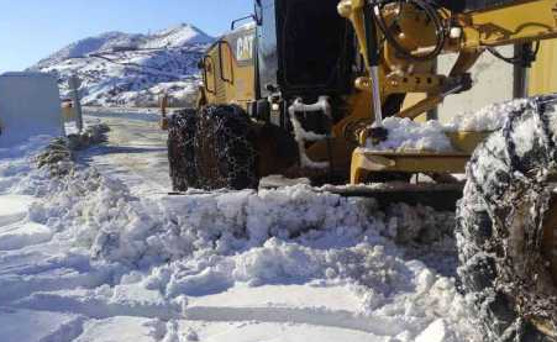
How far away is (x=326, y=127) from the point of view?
16.9ft

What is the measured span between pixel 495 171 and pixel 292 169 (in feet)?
11.2

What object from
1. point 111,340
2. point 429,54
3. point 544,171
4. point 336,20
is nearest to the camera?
point 544,171

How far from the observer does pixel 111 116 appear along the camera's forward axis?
29.3m

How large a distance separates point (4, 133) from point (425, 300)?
1551 cm

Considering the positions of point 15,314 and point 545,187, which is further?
point 15,314

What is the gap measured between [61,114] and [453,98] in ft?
41.9

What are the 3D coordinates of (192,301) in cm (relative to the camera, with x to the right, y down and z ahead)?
(-45, 68, 300)

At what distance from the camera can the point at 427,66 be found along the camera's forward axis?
13.4 feet

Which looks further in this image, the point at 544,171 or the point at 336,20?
the point at 336,20

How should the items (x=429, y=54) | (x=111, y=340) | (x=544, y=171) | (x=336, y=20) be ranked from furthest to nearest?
(x=336, y=20)
(x=429, y=54)
(x=111, y=340)
(x=544, y=171)

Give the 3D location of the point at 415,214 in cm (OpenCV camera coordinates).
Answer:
(98, 31, 397)

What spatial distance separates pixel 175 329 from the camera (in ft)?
9.00

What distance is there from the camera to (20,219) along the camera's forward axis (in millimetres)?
5371

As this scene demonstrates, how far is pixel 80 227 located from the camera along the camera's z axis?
431 centimetres

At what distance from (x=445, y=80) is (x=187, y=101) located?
32644 millimetres

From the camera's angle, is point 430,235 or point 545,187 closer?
point 545,187

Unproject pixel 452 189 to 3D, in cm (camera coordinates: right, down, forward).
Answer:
(124, 13, 392)

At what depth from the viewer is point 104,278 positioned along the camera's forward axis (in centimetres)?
342

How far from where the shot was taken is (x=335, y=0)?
214 inches

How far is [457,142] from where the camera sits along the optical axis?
3312mm

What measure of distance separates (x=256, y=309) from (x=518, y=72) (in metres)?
6.41

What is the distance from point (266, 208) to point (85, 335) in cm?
149
